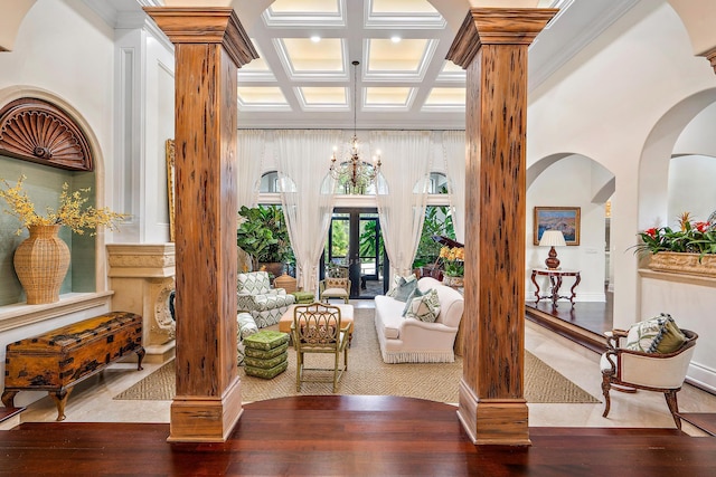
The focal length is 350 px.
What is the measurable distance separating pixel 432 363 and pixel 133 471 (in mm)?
3532

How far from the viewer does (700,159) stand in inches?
262

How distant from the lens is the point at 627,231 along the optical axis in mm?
4055

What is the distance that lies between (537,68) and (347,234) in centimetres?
475

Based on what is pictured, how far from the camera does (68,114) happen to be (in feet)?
11.6

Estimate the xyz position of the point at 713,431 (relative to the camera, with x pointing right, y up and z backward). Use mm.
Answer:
(2178, -1187, -2131)

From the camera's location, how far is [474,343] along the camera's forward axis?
1736mm

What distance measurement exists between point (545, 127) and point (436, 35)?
103 inches

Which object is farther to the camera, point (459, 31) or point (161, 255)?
point (161, 255)

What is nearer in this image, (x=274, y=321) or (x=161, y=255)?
(x=161, y=255)

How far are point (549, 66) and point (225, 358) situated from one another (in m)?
5.93

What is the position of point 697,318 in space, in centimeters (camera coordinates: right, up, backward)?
(330, -78, -338)

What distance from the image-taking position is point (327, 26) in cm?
406

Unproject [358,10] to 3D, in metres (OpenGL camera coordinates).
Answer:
(0.01, 2.48, -3.77)

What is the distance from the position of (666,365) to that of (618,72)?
333 centimetres

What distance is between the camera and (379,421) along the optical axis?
1840mm

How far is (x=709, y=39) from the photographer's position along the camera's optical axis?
1.82 metres

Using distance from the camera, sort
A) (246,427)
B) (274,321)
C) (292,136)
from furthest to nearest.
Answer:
1. (292,136)
2. (274,321)
3. (246,427)

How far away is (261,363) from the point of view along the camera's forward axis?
3.88 meters

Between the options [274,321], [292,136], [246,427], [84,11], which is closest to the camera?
[246,427]

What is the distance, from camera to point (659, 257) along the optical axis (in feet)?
12.0

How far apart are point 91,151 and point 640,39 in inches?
242
